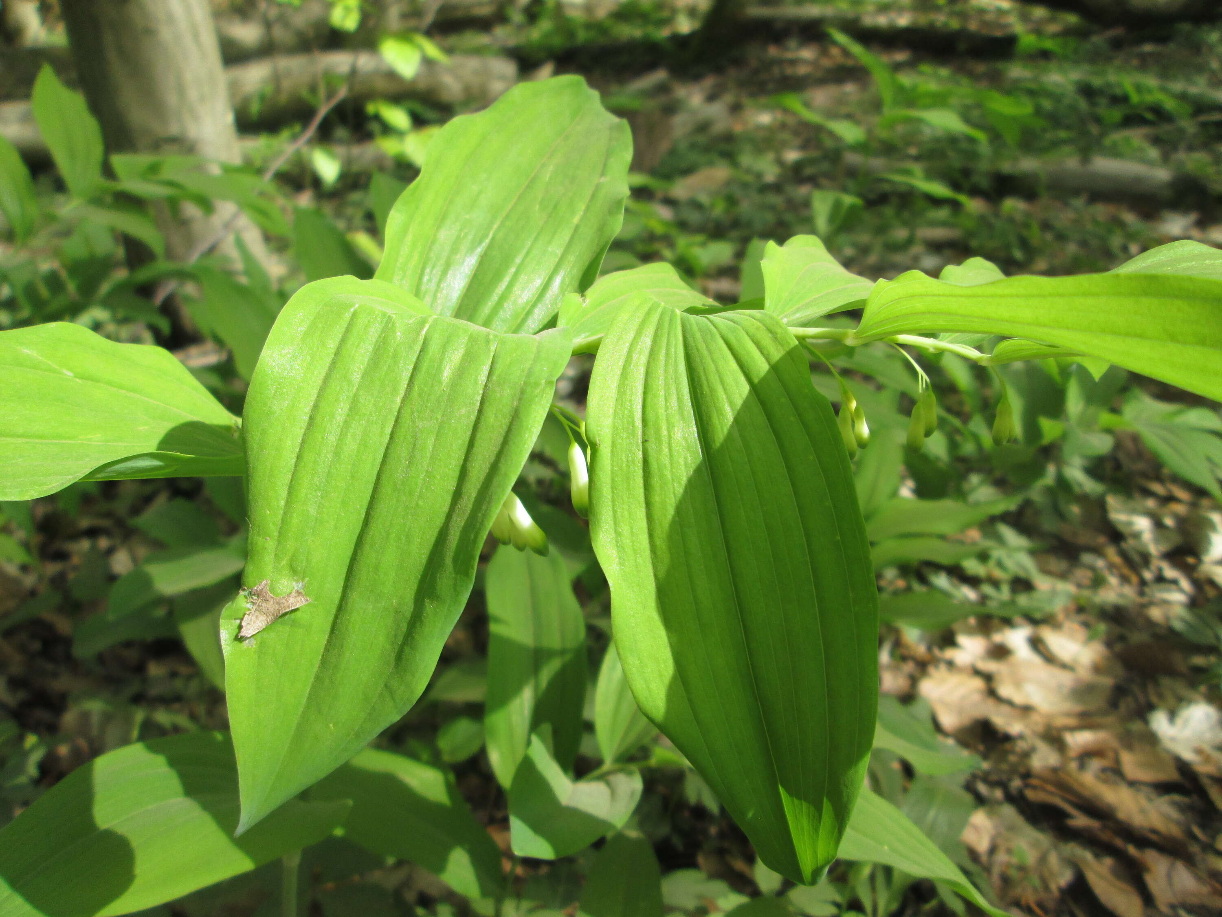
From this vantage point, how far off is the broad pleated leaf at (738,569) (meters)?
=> 0.146m
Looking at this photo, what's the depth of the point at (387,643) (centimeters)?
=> 13.5cm
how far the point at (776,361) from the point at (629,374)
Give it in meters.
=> 0.027m
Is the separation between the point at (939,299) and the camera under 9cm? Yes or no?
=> no
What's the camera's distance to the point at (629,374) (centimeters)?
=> 15.2cm
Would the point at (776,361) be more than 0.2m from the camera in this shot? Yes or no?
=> no
